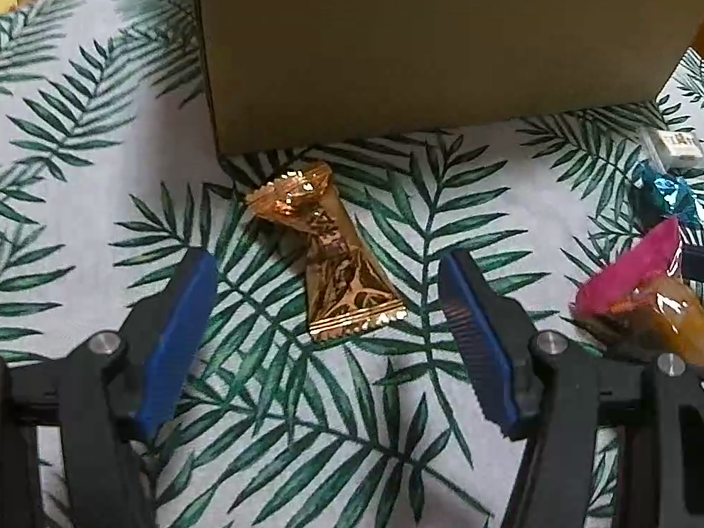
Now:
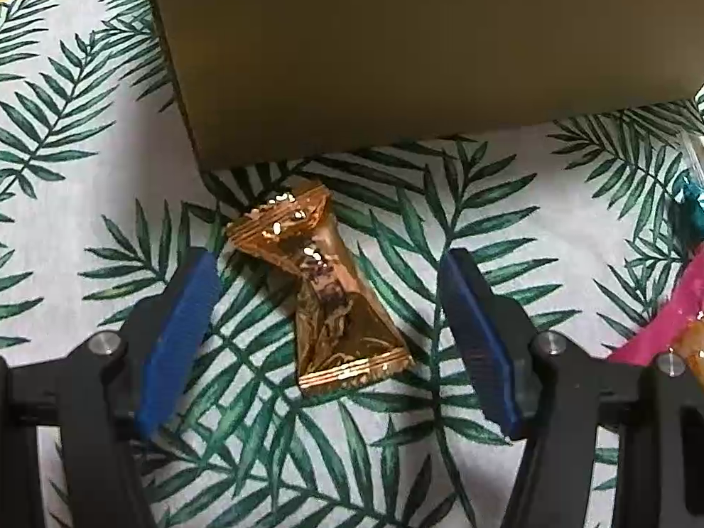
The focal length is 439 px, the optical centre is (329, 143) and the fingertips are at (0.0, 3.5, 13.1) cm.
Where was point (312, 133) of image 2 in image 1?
[316, 125]
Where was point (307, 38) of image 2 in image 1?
[317, 44]
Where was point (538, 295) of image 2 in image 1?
[511, 260]
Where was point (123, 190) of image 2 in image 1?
[148, 173]
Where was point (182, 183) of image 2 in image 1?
[202, 167]
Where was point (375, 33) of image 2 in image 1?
[372, 40]
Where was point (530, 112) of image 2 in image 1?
[502, 109]
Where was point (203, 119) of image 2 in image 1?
[226, 112]
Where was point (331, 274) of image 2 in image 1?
[336, 232]
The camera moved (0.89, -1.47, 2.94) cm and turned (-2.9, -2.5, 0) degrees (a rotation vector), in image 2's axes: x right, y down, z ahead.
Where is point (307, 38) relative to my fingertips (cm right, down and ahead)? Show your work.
Same point in image 1: (317, 44)
Lens distortion: small
With the camera's turn undone = (317, 44) rotated by (2.9, 2.5, 0) degrees = (336, 20)
Disparity in x = 336 − 307 = 29 px
Pixels from centre = 336 − 329 = 7 px
Depth = (focal length × move right − pixels from centre × move ahead) / disparity = (439 × 0.89 − 7 × 2.94) / 29 = (390.71 − 20.58) / 29 = 370.13 / 29 = 12.8 cm
Right of the camera ≈ -0.7 cm
Down from the camera ≈ -3.2 cm
From the fingertips = (right, down, depth) − fingertips = (-0.7, -3.2, 12.8) − (0.0, 3.5, 13.1) = (-0.7, -6.7, -0.3) cm
Between the fingers? no
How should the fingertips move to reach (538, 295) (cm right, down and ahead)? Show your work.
Same point in image 1: (511, 260)
Lens distortion: too large to triangulate
Depth ≈ 14.0 cm
Right of the camera ≈ 7.7 cm
Down from the camera ≈ 5.6 cm
From the fingertips = (right, down, depth) − fingertips = (7.7, 5.6, 14.0) − (0.0, 3.5, 13.1) = (7.7, 2.1, 0.9) cm
Between the fingers? no
